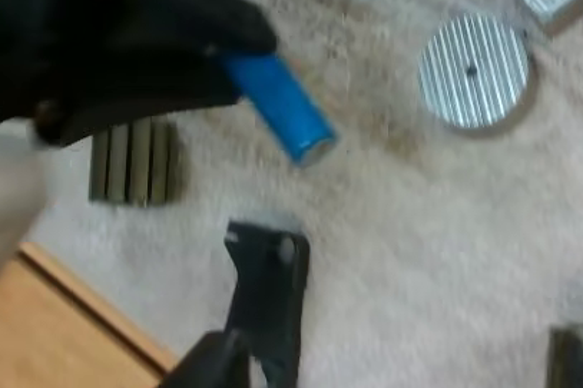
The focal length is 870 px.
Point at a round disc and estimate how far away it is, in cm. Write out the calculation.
Position in the image: (476, 69)
Opposite edges: (475, 17), (475, 129)
Size in pixels = 129 - 17 = 112 px
Physical size: about 5.0 cm
Distance = focal length * physical size / size in pixels = 870 * 5.0 / 112 = 38.8 cm
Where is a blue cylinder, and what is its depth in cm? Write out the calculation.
Position in the image: (265, 80)
Opposite edges: (247, 56), (320, 155)
Size in pixels = sqrt((320 - 247)^2 + (155 - 56)^2) = 123 px
Physical size: about 4.3 cm
Distance = focal length * physical size / size in pixels = 870 * 4.3 / 123 = 30.4 cm
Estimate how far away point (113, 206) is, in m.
0.45
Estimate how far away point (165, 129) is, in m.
0.43
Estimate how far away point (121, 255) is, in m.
0.45
